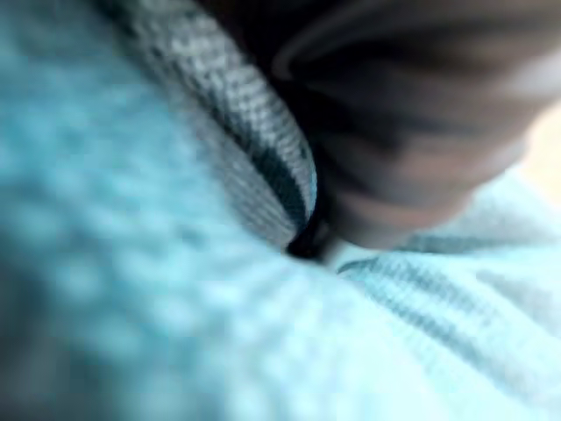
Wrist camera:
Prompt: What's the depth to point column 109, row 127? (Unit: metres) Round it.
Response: 0.04 metres

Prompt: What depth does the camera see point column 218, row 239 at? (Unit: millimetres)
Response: 43 millimetres

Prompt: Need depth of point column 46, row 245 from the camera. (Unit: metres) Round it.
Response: 0.03 metres

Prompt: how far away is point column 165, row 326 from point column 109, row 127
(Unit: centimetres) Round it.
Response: 3 centimetres

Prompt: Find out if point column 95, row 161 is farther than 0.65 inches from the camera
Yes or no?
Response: Yes

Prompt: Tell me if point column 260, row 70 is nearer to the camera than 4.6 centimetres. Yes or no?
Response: No

